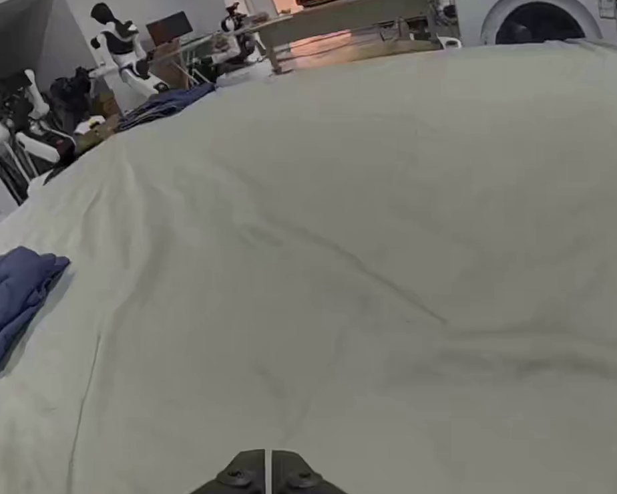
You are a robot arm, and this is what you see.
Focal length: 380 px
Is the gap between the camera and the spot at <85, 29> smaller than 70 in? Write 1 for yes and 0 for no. 0
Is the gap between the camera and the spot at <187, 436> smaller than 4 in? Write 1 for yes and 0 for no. 0
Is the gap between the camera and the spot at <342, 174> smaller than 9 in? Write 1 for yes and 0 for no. 0
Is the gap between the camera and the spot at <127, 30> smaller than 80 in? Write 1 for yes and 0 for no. 0
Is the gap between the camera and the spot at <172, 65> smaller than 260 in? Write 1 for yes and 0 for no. 1
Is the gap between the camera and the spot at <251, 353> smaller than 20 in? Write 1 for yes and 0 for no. 1
